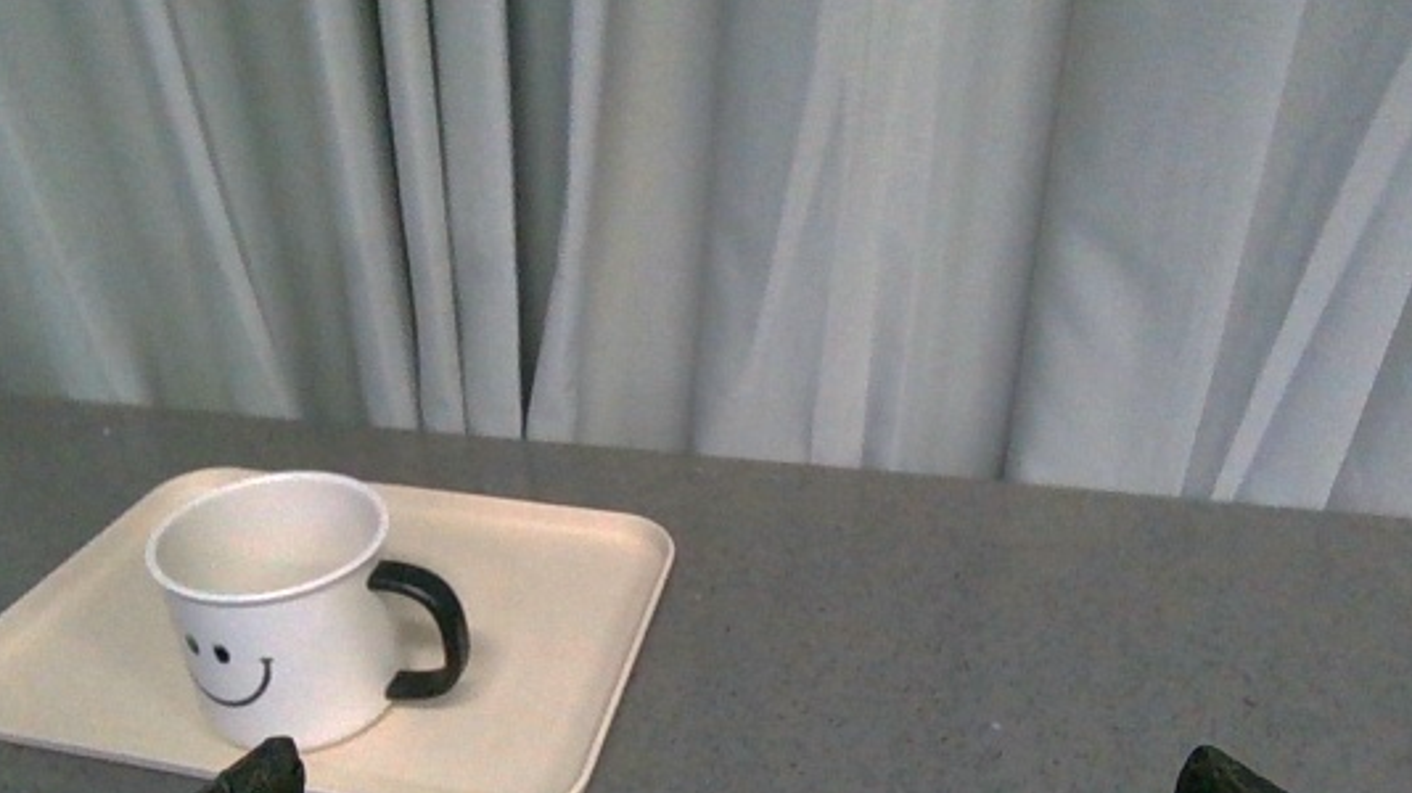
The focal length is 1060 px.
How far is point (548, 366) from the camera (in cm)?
66.5
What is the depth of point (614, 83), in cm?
55.5
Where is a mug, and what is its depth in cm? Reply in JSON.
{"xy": [268, 678], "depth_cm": 41.4}
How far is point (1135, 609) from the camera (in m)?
0.530
